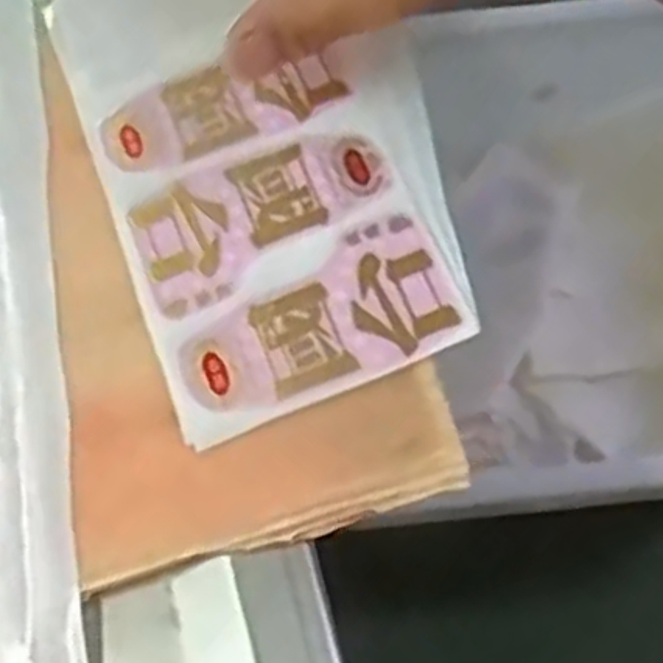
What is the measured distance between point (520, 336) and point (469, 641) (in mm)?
337

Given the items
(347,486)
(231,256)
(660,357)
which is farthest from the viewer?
(660,357)

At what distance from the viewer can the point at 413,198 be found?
0.324m

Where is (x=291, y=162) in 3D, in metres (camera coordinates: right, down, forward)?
(-0.013, -0.057, 0.334)

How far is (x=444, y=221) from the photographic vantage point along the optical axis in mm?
321

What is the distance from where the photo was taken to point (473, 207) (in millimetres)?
969

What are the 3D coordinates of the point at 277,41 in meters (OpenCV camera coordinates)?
(-0.017, -0.093, 0.320)

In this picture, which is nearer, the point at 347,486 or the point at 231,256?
the point at 347,486

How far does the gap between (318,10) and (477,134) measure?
0.697m

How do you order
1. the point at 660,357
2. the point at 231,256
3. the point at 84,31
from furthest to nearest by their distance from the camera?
the point at 660,357 → the point at 84,31 → the point at 231,256

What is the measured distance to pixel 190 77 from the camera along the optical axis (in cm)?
35.4

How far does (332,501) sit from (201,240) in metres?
0.098

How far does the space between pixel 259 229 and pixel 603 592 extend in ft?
2.708

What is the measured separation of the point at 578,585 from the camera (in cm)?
103.5

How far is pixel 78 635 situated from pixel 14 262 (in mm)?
126

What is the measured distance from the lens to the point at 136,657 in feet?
0.949

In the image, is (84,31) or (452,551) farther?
(452,551)

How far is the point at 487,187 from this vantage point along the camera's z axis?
3.186 ft

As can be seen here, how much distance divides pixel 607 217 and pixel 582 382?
166 millimetres

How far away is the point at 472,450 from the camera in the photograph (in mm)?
920

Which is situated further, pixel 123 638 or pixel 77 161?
pixel 77 161

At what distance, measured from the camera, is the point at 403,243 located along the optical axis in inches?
12.56

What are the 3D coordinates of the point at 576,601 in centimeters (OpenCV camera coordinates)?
(25.5, 28.0, 103.7)
